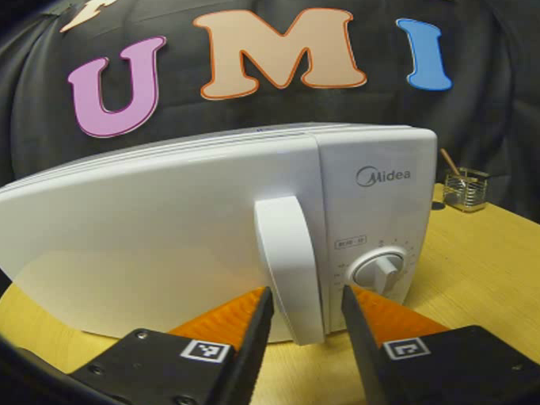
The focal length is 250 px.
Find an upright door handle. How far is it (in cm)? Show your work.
Pixel: (288, 267)
Opposite edges: (267, 275), (316, 264)
Size in the image = sqrt((316 - 267)^2 + (275 - 264)^2) = 50 px
True size ≈ 2.4 cm
Distance from the camera = focal length * true size / size in the image = 250 * 2.4 / 50 = 12.0 cm
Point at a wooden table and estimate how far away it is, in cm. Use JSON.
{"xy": [508, 279], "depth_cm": 24.4}
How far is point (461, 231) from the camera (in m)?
0.396
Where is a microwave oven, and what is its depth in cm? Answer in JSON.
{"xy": [208, 223], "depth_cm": 12.8}
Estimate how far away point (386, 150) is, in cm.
13.1
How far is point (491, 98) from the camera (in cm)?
55.4
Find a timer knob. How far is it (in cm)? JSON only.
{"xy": [378, 271], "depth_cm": 15.6}
